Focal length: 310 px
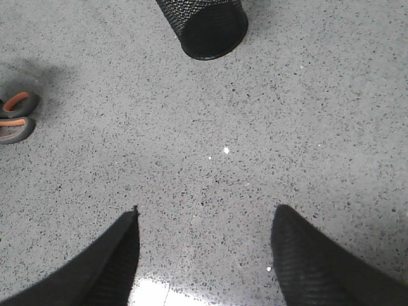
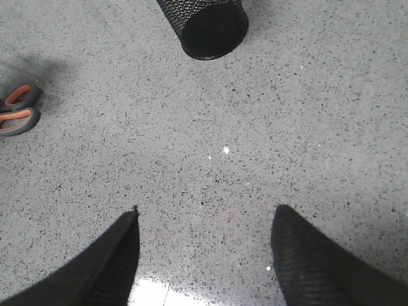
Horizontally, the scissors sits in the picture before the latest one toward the left.
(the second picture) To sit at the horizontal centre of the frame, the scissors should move right.
